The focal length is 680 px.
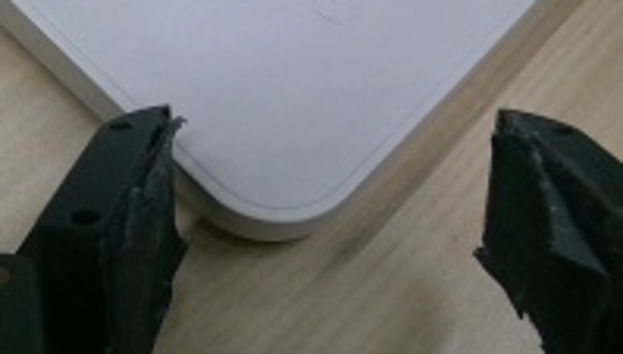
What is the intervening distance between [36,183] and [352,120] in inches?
2.09

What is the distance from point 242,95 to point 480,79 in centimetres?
5.2

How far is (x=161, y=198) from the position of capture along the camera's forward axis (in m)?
0.09

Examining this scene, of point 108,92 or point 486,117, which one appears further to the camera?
point 486,117

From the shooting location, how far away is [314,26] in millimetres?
115

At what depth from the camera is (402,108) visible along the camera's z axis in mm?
109

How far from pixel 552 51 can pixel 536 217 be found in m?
0.07

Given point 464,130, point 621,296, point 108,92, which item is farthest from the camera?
point 464,130

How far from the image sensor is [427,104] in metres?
0.11

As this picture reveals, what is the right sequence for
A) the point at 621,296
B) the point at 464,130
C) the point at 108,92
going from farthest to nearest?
the point at 464,130, the point at 108,92, the point at 621,296

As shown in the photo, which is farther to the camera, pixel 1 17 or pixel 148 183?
pixel 1 17

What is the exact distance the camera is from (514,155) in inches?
3.46

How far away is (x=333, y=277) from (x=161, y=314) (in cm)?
2.9

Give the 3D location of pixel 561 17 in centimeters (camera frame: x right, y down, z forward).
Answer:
(5.6, -3.6, 15.3)

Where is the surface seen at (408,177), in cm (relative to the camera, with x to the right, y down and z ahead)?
(1.7, 0.0, 12.2)

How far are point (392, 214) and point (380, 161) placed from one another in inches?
0.66

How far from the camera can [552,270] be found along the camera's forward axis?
8.1 centimetres

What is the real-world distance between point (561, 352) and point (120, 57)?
7.2 cm

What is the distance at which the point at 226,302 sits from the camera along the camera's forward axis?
0.356 feet

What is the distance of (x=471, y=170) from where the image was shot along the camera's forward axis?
0.12 metres

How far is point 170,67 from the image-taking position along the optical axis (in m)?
0.10

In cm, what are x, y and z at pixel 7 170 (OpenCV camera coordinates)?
(-5.1, -0.1, 11.1)
